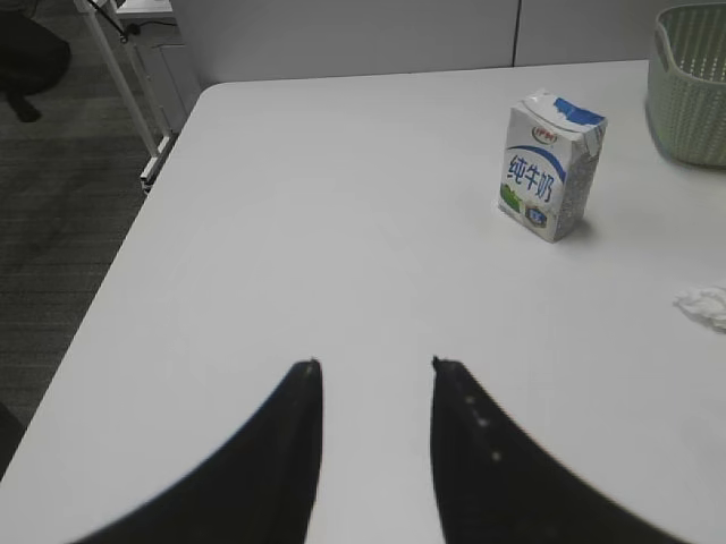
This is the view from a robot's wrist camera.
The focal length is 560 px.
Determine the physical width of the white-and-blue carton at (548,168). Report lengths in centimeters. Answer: 7 cm
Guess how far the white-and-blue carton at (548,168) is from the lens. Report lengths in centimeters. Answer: 42 cm
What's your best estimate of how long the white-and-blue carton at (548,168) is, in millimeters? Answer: 107 mm
